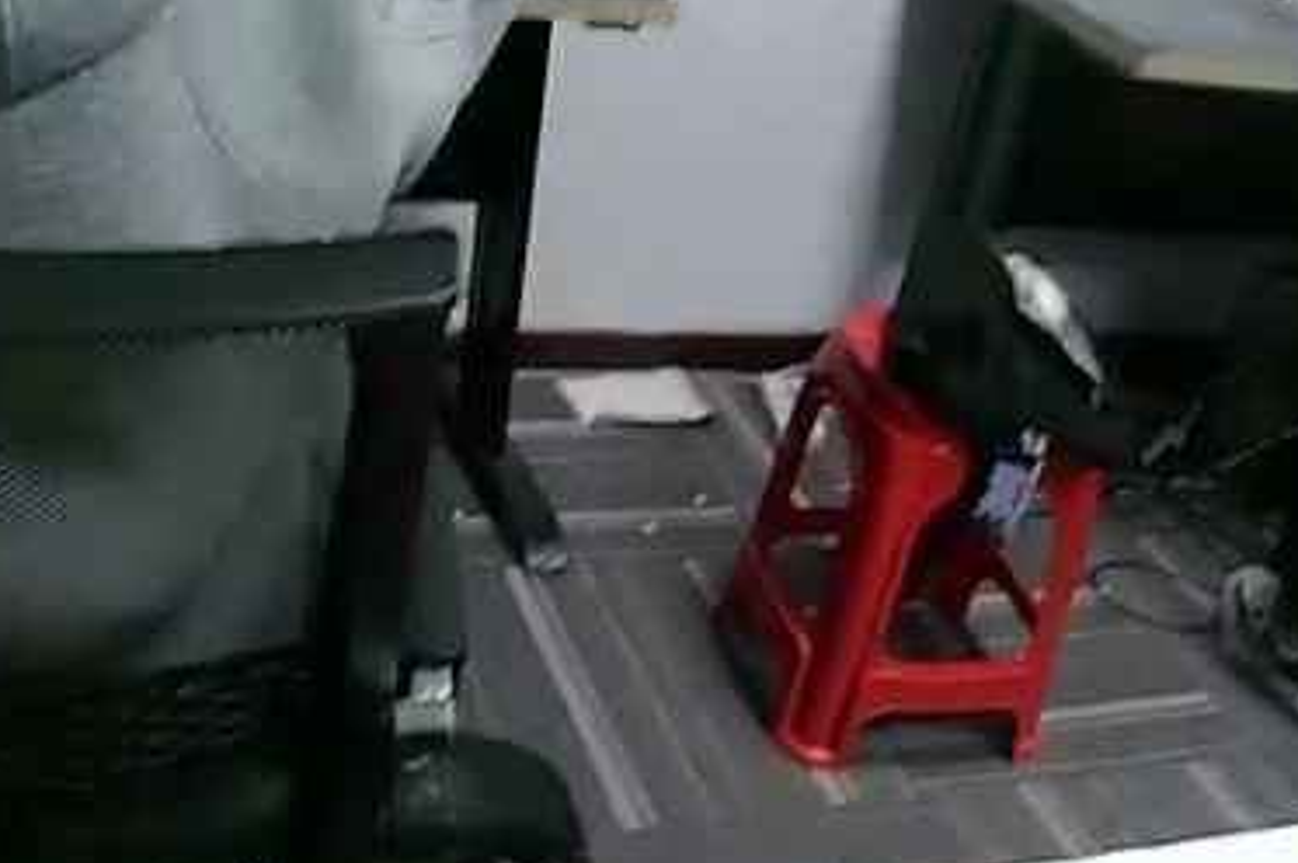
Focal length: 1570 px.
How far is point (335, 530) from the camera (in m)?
0.669
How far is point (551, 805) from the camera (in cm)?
95.4
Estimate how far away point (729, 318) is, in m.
2.441
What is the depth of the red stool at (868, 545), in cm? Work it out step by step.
True size ≈ 37.2 cm
Edge pixels: (761, 506), (1065, 618)
Apparent size = √((1065 - 761)² + (618 - 506)²) = 324 px
Distance = focal length × true size / apparent size = 1570 × 37.2 / 324 = 180.3 cm
